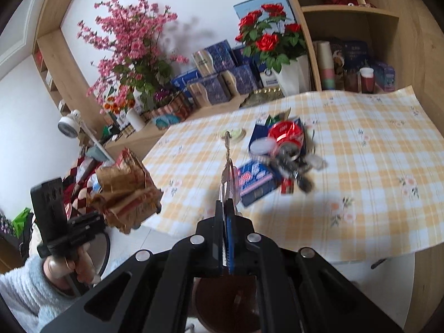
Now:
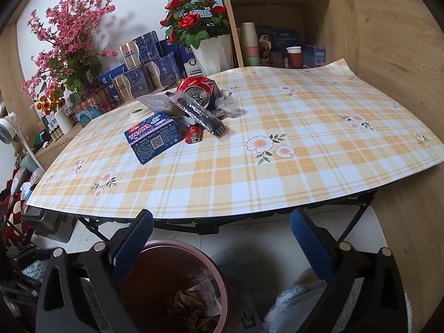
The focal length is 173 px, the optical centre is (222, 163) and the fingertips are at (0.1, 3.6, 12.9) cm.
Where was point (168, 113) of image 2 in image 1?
[266, 165]
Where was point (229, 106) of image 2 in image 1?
[315, 159]
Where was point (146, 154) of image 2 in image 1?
[249, 200]
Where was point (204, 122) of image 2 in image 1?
[295, 179]
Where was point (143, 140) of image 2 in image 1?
[248, 192]
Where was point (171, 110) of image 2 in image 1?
[270, 163]
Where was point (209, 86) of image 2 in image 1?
[300, 141]
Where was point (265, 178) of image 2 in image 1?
[332, 238]
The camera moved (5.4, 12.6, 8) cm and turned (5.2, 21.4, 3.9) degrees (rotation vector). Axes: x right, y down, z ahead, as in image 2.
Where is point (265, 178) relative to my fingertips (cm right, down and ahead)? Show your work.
Same point in image 1: (332, 238)
Lens distortion: too large to triangulate
Depth by eye ~ 19.1 cm
Right of the camera ~ 4.9 cm
Down from the camera ~ 1.7 cm
From the fingertips = (right, down, depth) - fingertips = (4.9, 1.7, 19.1) - (0.1, 3.6, 12.9) = (4.8, -1.9, 6.2) cm
Between the fingers? no
